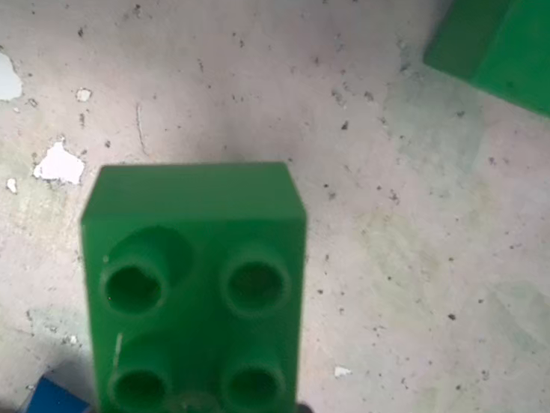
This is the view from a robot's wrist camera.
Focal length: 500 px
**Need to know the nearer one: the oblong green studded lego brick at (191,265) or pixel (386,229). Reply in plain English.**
Of the two, the oblong green studded lego brick at (191,265) and pixel (386,229), the one nearest the camera is the oblong green studded lego brick at (191,265).

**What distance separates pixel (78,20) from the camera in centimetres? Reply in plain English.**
Pixel (78,20) has a depth from the camera of 14.8 centimetres.

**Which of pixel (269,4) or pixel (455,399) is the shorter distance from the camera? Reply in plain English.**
Of pixel (269,4) and pixel (455,399), the camera is closer to pixel (269,4).

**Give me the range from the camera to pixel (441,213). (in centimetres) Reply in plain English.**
The depth at pixel (441,213) is 19.0 centimetres.

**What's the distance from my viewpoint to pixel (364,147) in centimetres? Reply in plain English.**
In camera coordinates, pixel (364,147) has a depth of 17.7 centimetres.

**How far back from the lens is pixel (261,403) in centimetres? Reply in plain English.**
Pixel (261,403) has a depth from the camera of 8.2 centimetres.

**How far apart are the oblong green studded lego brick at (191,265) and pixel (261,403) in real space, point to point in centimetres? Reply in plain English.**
The segment joining the oblong green studded lego brick at (191,265) and pixel (261,403) has a length of 2.3 centimetres.

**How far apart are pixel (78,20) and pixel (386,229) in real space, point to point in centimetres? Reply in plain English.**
The direct distance between pixel (78,20) and pixel (386,229) works out to 12.4 centimetres.

